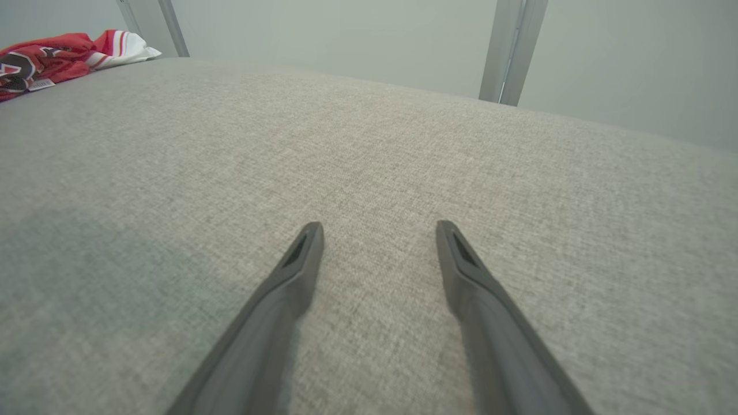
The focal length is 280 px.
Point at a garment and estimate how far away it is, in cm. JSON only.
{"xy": [60, 58], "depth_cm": 31.0}
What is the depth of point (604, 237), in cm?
10.8
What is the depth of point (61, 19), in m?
0.595
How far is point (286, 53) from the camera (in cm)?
65.6
